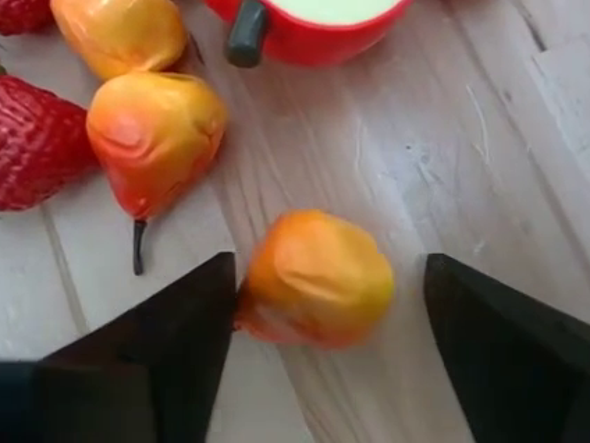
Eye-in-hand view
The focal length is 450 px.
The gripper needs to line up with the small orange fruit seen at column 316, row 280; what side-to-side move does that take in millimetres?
5 mm to the left
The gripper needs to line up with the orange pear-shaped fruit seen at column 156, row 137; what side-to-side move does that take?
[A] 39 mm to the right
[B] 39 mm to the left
[B]
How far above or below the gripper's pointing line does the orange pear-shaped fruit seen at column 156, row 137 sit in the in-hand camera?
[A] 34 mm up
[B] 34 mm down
[A]
